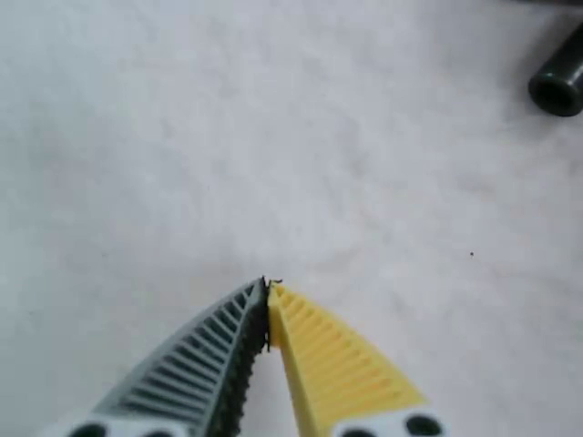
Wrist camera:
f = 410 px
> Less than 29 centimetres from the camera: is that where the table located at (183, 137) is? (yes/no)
yes
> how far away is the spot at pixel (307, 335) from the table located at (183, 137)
10.6 centimetres
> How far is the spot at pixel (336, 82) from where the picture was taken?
16.9 centimetres
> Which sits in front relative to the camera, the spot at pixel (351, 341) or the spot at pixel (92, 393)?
the spot at pixel (351, 341)
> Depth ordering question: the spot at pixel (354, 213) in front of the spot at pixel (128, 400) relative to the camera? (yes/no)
no
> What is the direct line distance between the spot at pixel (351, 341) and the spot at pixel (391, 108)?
10.0 centimetres
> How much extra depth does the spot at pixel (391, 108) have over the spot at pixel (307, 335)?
5.6 centimetres
